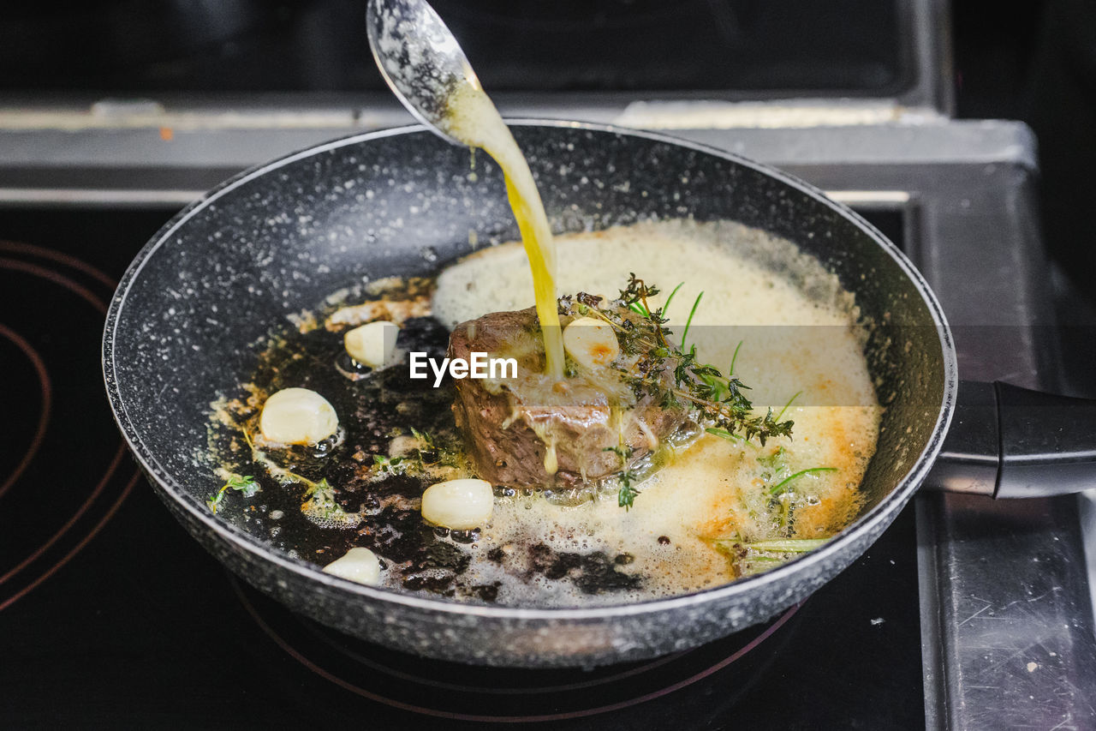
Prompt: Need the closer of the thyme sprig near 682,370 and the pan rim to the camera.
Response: pan rim

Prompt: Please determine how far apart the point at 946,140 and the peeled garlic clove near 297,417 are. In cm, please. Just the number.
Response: 32.4

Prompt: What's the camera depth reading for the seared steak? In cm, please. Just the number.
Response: 47.1

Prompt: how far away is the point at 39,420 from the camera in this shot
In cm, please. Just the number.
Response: 52.6

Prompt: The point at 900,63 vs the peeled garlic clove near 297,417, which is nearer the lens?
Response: peeled garlic clove near 297,417

